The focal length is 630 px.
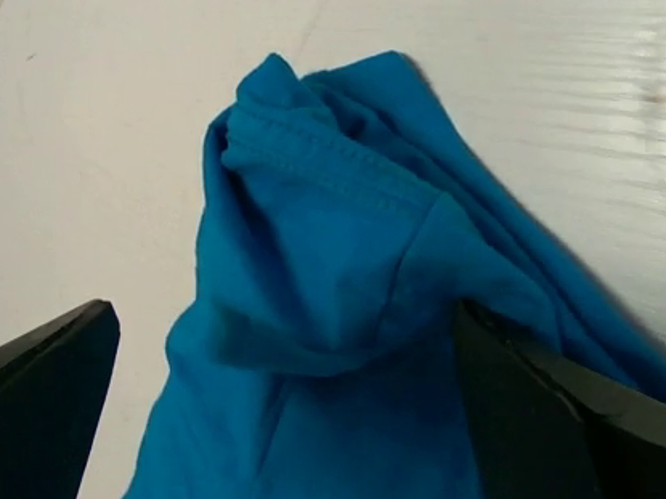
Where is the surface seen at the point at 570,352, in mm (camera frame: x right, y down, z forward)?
(47, 20, 126)

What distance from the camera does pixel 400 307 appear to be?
143mm

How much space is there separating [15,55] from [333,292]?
0.290 m

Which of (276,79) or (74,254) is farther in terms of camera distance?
(74,254)

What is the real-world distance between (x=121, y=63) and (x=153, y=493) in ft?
0.562

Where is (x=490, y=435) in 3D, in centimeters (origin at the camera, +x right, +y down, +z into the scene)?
(3.1, 3.6, 12.3)

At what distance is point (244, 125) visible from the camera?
152mm

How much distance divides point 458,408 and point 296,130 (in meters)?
0.075

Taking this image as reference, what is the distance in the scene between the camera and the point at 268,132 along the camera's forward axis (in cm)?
14.9

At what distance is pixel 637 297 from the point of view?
12.2 cm

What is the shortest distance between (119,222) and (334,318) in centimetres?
15.6

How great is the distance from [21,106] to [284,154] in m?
0.257

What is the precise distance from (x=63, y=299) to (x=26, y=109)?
10.7 cm

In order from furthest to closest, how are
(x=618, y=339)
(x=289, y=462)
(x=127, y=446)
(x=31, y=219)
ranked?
(x=31, y=219) > (x=127, y=446) > (x=289, y=462) > (x=618, y=339)

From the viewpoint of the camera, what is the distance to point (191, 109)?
0.733ft

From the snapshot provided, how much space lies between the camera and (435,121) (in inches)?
5.81

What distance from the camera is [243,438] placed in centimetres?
18.8

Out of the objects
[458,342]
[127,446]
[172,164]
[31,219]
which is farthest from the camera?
[31,219]

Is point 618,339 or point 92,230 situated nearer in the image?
point 618,339

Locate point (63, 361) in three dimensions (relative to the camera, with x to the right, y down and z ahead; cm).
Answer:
(-5.0, 2.1, 11.5)

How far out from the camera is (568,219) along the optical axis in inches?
5.14

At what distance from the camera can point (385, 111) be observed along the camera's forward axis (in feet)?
0.514

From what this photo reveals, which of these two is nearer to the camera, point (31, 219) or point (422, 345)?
point (422, 345)
